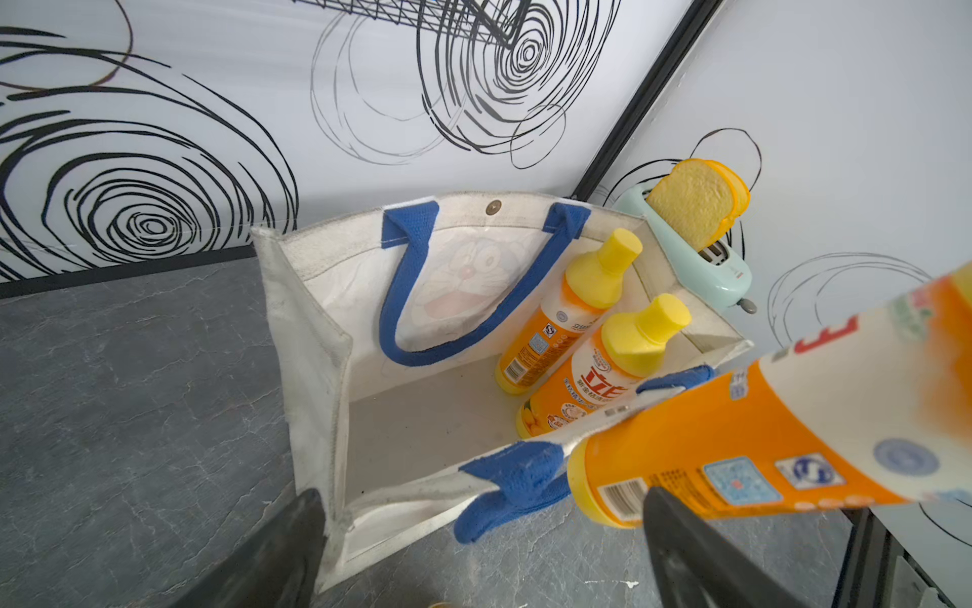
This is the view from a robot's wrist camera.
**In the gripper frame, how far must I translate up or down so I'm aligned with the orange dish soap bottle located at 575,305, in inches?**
Down 2.0 in

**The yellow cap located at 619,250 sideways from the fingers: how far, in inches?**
Right 4.3 in

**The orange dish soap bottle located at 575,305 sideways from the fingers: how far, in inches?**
Right 3.3 in

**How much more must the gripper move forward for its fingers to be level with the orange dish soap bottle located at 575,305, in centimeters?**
21.4 cm

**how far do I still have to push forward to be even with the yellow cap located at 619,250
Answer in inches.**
7.9 in

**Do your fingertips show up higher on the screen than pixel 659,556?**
Yes

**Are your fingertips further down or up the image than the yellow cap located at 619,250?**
Down

